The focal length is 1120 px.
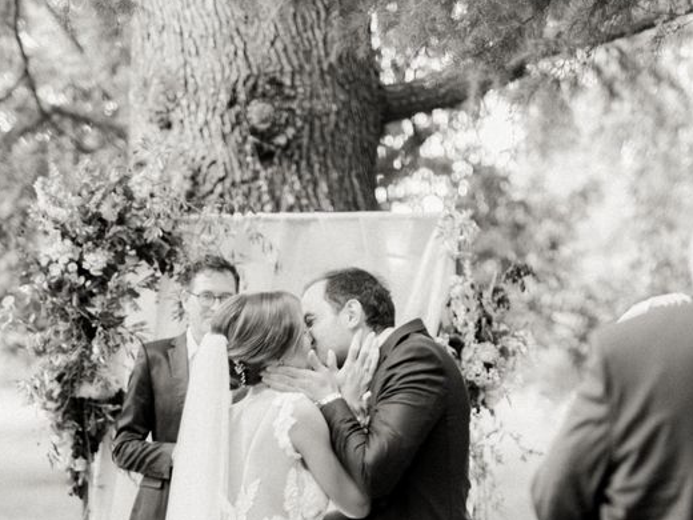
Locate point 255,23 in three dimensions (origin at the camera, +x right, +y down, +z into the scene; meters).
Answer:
(-0.52, -1.35, 6.37)

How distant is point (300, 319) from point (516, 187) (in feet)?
28.0

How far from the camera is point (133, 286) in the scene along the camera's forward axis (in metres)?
5.50

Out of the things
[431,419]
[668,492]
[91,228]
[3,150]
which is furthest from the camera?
[3,150]

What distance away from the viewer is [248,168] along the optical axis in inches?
247

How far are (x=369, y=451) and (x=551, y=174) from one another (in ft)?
36.1

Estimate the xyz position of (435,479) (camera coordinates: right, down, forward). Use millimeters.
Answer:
(264, 653, 3317)

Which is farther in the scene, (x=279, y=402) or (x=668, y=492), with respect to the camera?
(x=279, y=402)

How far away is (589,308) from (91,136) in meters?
6.20

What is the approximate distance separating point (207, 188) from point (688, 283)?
862 centimetres

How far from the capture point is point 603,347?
2008 millimetres

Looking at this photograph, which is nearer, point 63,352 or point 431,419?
point 431,419

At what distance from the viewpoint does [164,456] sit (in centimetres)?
496

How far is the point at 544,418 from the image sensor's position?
18.2 meters

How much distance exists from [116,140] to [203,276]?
5.79 meters

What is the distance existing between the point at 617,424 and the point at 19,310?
3985mm

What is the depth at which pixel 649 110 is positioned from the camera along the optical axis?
9.24m

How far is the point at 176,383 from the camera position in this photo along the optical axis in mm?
5178

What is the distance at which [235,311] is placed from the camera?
350 centimetres

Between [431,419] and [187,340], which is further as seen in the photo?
[187,340]

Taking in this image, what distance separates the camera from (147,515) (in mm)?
5095

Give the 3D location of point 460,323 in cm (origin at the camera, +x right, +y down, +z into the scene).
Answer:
(59, 33, 577)

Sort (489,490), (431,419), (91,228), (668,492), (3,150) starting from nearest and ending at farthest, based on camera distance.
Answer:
(668,492) < (431,419) < (91,228) < (489,490) < (3,150)
